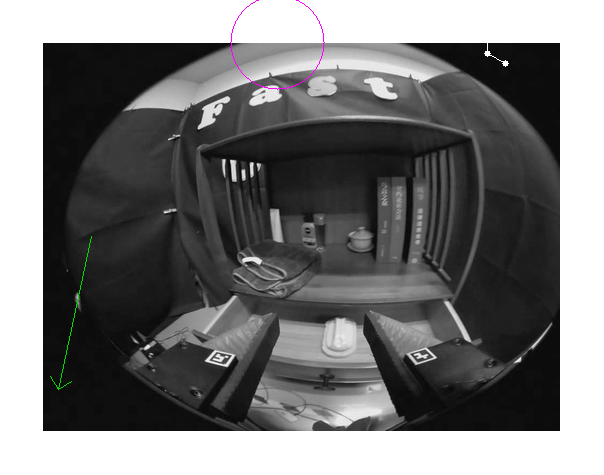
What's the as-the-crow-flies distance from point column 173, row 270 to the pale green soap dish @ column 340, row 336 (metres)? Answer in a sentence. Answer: I'd say 1.349 m.
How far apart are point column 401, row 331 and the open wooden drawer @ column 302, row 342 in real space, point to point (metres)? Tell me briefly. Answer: 0.310 m or so.
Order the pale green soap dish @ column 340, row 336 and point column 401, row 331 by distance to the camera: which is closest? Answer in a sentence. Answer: Pretty sure it's point column 401, row 331.
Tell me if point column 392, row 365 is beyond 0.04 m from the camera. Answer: Yes.
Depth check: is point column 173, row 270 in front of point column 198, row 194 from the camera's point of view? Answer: No.
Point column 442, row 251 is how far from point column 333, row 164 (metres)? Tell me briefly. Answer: Somewhere around 0.451 m.
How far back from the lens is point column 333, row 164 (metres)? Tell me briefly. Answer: Depth: 0.544 m.
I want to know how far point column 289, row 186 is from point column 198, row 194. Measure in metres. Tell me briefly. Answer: Roughly 0.356 m in a straight line.
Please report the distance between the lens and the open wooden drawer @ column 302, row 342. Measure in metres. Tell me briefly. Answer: About 0.322 m.
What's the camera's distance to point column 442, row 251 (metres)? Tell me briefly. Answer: 0.318 m or so.
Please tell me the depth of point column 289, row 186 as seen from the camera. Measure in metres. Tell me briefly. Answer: Close to 0.608 m.
